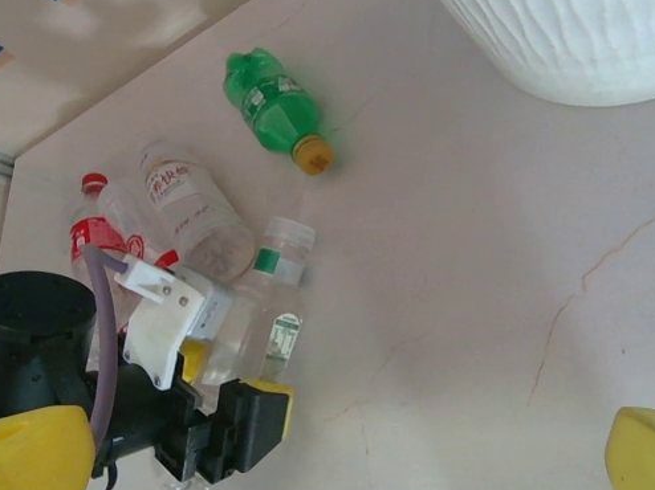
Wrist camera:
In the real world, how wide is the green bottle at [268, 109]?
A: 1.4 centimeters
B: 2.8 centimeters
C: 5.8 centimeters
C: 5.8 centimeters
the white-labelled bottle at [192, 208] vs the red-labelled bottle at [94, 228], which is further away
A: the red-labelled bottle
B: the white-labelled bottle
A: the red-labelled bottle
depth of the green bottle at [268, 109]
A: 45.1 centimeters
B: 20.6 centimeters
A: 45.1 centimeters
